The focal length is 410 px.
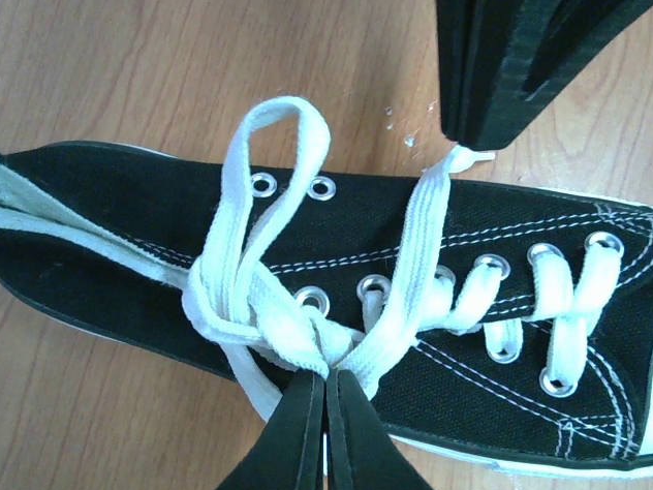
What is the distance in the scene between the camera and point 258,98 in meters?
0.162

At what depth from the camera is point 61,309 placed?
0.119 m

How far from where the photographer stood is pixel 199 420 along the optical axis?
14.3cm

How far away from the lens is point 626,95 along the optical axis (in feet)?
0.537

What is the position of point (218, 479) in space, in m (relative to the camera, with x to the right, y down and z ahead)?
(-0.038, 0.082, 0.140)

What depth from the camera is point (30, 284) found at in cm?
11.8

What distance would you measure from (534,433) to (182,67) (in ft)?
0.594

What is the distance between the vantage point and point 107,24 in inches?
6.60

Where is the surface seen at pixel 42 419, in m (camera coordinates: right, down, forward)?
(-0.102, 0.063, 0.142)

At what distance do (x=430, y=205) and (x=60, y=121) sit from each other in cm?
15.0

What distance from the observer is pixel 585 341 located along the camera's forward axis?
0.361 ft

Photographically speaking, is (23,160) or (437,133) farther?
(437,133)

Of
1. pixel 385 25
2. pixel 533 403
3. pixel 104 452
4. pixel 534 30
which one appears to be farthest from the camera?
pixel 385 25

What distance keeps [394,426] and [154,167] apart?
0.347 ft

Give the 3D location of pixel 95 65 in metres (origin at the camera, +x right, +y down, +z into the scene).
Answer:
(-0.095, -0.074, 0.164)

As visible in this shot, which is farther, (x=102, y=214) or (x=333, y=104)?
(x=333, y=104)

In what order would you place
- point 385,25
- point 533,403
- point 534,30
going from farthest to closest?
point 385,25
point 533,403
point 534,30

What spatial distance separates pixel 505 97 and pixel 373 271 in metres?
0.053

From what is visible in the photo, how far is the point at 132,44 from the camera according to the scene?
0.166 m

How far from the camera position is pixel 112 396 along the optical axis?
0.472 ft

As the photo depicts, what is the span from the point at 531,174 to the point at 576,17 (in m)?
0.078

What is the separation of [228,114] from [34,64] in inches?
3.31

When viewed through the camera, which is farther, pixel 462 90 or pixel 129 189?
pixel 129 189
